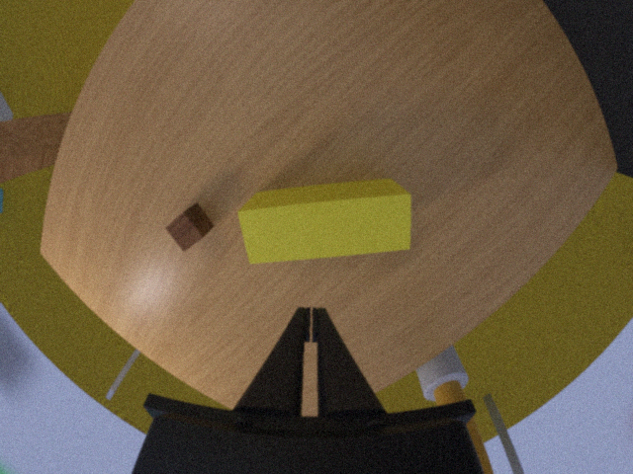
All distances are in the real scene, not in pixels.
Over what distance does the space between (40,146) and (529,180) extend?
5.418ft

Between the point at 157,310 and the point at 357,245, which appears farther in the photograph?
the point at 157,310

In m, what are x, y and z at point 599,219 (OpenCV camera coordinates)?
(2.114, -0.129, 1.144)

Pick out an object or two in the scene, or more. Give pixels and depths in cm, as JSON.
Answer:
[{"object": "cube", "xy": [190, 227], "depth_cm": 26.0}, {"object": "block", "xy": [326, 220], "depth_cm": 21.7}]

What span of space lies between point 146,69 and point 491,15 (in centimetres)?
40.9

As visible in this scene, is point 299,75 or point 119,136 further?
point 119,136

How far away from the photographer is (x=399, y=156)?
25.9 centimetres

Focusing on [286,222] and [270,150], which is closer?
[286,222]

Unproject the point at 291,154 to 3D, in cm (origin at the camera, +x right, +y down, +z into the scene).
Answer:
(-2.6, -8.5, 26.2)

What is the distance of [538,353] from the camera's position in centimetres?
166.7

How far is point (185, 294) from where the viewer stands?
340 mm

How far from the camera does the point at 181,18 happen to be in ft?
0.645

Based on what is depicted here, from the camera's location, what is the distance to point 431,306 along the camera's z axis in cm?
33.6

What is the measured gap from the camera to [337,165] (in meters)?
0.266

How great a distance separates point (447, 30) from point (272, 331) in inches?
17.46

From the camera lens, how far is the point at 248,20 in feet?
0.666

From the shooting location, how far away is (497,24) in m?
0.184

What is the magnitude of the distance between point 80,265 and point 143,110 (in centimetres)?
30.5
